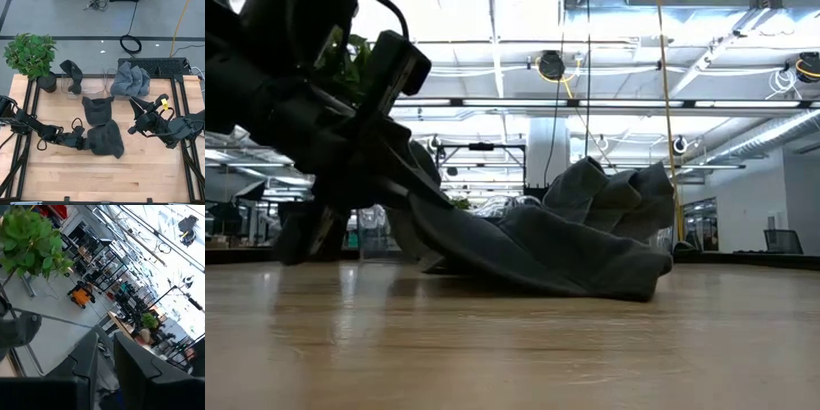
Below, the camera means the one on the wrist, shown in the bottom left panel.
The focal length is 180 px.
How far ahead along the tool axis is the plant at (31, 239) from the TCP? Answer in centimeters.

40.7cm

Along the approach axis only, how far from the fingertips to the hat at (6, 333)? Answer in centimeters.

31.8cm

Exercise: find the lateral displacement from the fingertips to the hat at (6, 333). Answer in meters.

0.216m to the left

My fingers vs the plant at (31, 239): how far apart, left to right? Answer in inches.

6.0in to the left

